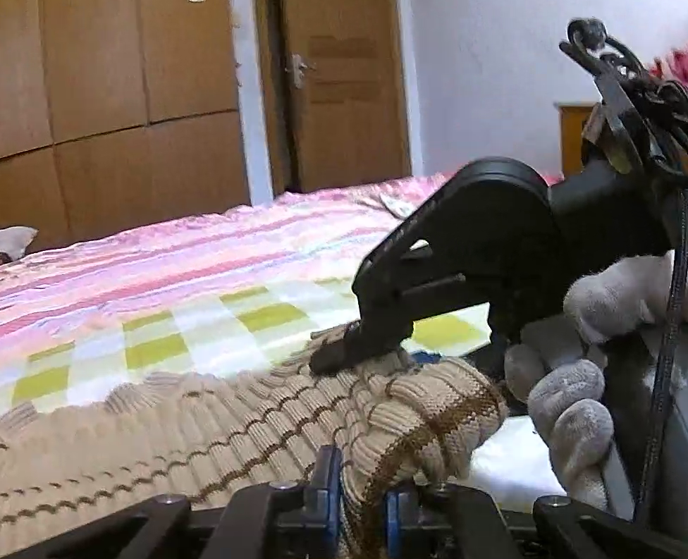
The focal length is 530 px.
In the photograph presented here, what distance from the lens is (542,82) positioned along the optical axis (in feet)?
7.33

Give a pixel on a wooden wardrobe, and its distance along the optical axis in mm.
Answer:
[59,25], 1798 mm

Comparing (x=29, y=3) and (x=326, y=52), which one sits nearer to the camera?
(x=29, y=3)

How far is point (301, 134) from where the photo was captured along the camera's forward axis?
9.183 ft

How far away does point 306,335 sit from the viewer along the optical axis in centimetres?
45.8

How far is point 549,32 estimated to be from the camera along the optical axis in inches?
83.29

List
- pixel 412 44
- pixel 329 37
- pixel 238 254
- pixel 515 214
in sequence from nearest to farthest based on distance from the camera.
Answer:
pixel 515 214
pixel 238 254
pixel 329 37
pixel 412 44

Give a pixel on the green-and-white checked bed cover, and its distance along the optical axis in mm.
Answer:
(213, 334), 486 mm

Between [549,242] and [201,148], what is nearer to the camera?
[549,242]

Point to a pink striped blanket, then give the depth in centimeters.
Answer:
(158, 265), 82.2 centimeters

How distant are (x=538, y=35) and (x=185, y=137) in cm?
169.1

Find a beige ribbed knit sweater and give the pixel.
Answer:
(72, 469)

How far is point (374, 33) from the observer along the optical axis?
2.96m

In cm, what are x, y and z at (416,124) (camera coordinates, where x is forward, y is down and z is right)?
(325.2, -100.0, 45.4)

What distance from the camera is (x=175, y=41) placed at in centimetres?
205.9

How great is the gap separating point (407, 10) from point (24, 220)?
2.56m

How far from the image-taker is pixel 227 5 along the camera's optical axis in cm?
212.2

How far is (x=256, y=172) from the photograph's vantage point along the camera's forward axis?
266.7 centimetres

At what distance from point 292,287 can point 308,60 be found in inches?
96.08

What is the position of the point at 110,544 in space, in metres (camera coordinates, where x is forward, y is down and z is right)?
(0.075, 0.044, -0.040)

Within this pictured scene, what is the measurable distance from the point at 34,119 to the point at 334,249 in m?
1.79
